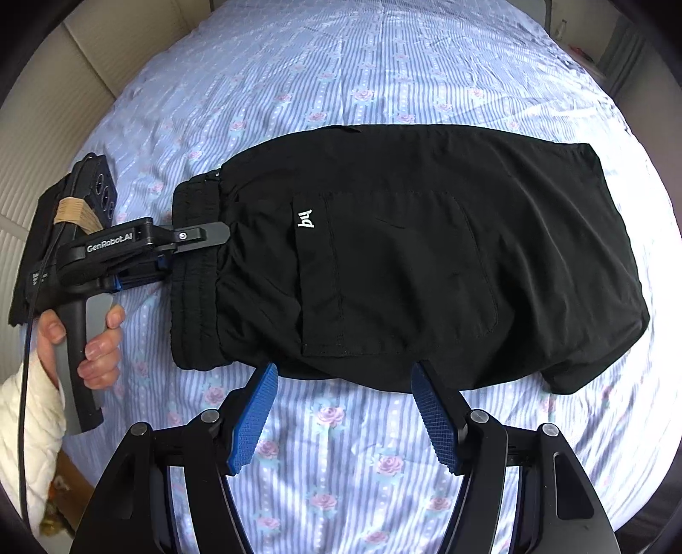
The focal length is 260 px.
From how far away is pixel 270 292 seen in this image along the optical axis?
179mm

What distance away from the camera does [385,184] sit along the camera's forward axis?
0.684ft

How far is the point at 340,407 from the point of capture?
192 millimetres

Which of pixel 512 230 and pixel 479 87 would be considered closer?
pixel 512 230

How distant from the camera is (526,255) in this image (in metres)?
0.187

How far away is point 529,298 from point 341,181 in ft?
0.608

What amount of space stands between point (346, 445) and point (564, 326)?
8.49 inches

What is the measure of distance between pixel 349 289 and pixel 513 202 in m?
0.180

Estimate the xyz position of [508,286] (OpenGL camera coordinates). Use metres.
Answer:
(0.132, 0.006, -0.183)

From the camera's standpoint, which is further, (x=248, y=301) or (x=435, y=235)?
(x=435, y=235)

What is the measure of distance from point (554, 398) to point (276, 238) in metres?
0.295

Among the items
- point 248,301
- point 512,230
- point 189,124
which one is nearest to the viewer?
point 248,301

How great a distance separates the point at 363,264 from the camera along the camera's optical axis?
18.9cm

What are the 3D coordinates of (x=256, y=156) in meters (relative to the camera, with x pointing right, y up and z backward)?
(-0.082, 0.128, -0.213)

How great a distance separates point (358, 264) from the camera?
0.189 meters

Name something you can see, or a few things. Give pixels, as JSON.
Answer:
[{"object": "striped floral bedsheet", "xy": [341, 64]}, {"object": "padded headboard", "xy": [64, 85]}]

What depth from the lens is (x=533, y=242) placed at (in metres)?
0.190

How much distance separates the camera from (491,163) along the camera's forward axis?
0.215m
